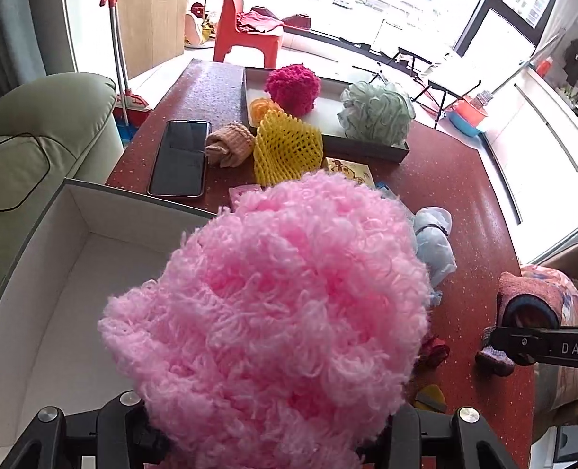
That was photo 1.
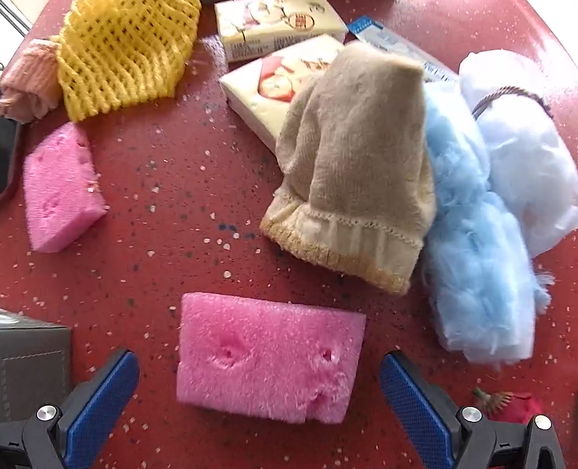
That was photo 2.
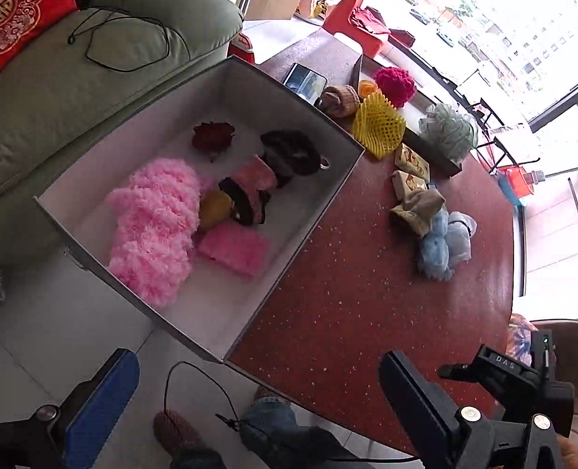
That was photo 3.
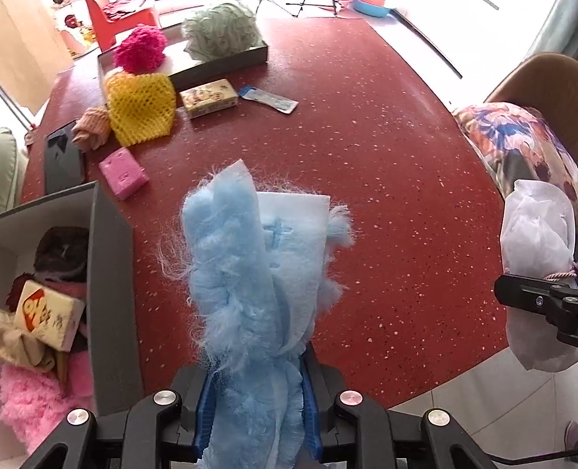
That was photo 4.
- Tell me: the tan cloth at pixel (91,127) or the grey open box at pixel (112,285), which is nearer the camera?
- the grey open box
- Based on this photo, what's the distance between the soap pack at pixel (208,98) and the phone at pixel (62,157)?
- 25.0 cm
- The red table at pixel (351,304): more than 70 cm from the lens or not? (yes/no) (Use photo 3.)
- no
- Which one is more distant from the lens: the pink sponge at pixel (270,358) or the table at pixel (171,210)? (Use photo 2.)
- the table
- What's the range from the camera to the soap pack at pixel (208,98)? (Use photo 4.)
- 38.5 cm
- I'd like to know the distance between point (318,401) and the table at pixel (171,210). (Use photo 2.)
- 11.2 cm
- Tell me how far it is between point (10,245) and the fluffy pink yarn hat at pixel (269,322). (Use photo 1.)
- 62.1 cm
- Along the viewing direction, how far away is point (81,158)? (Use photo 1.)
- 54.3 cm
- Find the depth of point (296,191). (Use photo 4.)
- 35.4 cm
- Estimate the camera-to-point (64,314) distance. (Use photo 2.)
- 12.4 cm
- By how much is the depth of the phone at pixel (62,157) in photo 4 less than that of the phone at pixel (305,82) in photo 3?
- 15.1 cm
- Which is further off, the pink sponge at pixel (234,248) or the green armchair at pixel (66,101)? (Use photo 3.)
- the green armchair
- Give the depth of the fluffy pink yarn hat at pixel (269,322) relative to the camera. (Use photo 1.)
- 6.2 cm
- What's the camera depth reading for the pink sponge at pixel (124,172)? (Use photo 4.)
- 32.4 cm
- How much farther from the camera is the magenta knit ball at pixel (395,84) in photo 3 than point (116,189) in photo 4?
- 22.6 cm
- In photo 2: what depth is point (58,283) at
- 12.8 cm
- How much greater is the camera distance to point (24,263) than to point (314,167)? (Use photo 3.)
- 29.1 cm
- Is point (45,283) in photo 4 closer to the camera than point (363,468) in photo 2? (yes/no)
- no
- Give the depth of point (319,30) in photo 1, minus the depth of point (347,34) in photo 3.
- 45.4 cm
